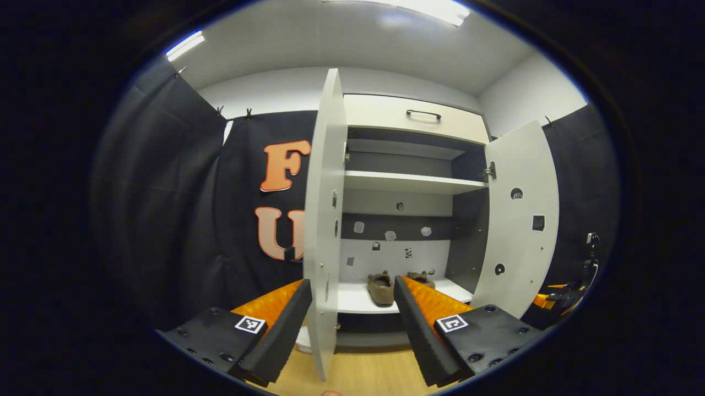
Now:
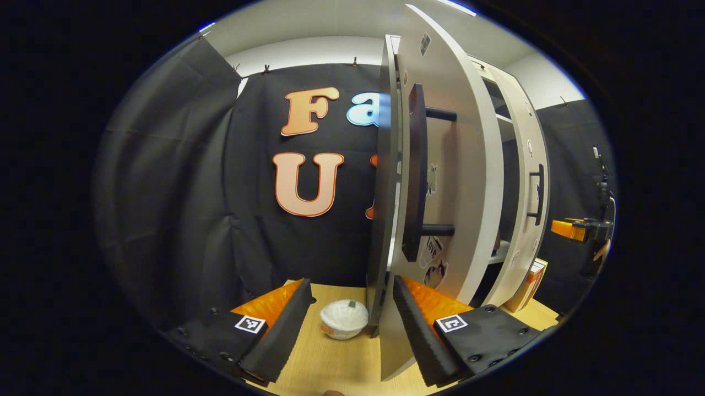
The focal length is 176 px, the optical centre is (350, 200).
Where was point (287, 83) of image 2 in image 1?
[267, 132]
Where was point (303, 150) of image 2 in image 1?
[279, 206]
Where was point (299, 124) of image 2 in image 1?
[275, 181]
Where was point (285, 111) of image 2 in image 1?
[263, 165]
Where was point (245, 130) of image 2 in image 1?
[231, 180]
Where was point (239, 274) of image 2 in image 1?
[231, 300]
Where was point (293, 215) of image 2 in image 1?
[273, 258]
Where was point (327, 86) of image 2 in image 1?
[301, 139]
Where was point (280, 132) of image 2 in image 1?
[260, 188]
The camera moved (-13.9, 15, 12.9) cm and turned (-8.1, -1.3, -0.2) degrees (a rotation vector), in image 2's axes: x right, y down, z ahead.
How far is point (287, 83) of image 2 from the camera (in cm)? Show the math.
Same point in image 1: (267, 132)
Lens distortion: too large to triangulate
Estimated depth ≈ 72.6 cm
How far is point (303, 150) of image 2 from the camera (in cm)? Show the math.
Same point in image 1: (279, 206)
Lens distortion: too large to triangulate
Estimated depth ≈ 73.7 cm
